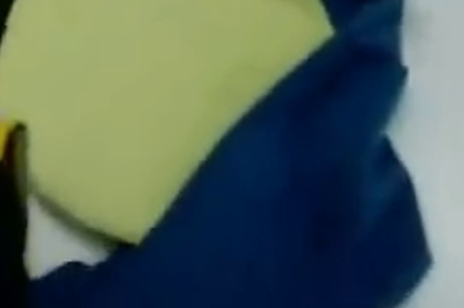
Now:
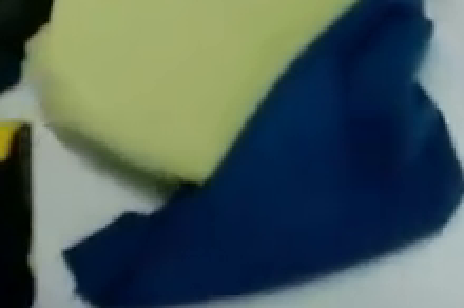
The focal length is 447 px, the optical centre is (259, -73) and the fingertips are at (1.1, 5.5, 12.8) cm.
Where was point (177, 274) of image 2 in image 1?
out of view
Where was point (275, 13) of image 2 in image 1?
[237, 46]
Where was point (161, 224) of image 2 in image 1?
[106, 276]
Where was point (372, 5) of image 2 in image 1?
[342, 44]
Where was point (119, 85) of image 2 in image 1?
[60, 129]
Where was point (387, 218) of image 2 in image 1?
[337, 291]
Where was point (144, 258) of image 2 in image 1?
out of view
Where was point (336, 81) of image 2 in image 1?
[297, 130]
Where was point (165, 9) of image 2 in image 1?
[119, 40]
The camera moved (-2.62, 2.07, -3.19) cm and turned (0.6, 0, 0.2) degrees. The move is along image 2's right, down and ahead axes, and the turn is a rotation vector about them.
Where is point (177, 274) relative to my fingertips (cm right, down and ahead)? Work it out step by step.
Match in image 1: out of view, so can't triangulate
Depth ≈ 16.4 cm
Right of the camera ≈ -4.0 cm
Down from the camera ≈ 16.7 cm
Offset = (right, down, depth) - fingertips = (-4.0, 16.7, 16.4) - (1.1, 5.5, 12.8) = (-5.1, 11.2, 3.6) cm
Between the fingers? no
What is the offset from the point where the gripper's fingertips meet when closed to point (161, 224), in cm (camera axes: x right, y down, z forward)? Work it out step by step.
Match in image 1: (106, 276)
Lens distortion: too large to triangulate
Depth ≈ 18.5 cm
Right of the camera ≈ -5.0 cm
Down from the camera ≈ 15.0 cm
Offset = (right, down, depth) - fingertips = (-5.0, 15.0, 18.5) - (1.1, 5.5, 12.8) = (-6.1, 9.5, 5.7) cm
Between the fingers? no
